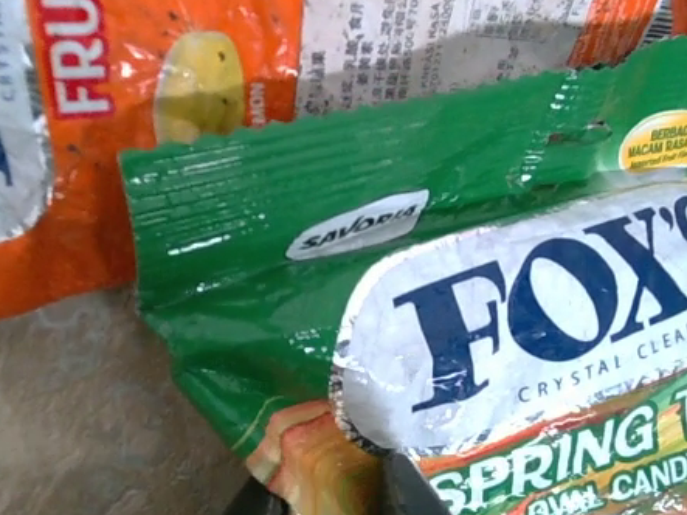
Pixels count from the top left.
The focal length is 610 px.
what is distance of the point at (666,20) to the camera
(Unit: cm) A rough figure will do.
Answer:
12 centimetres.
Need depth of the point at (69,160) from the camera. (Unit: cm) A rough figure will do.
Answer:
6 centimetres.
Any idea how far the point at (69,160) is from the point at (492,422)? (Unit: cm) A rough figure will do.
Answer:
7 centimetres.
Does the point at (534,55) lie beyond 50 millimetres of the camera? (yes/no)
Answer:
Yes.
